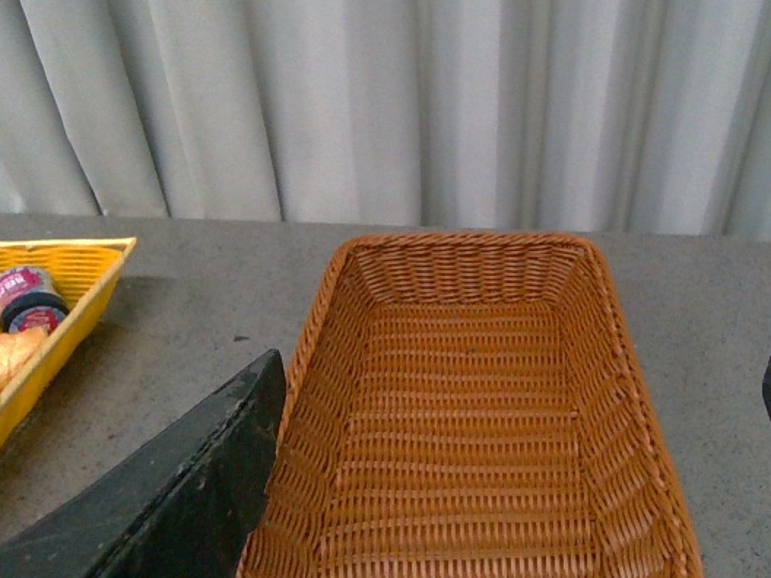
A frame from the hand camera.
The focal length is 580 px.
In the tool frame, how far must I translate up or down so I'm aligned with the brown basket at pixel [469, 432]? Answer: down 26.8 cm
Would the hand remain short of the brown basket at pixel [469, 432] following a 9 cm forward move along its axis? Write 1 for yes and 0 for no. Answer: 1
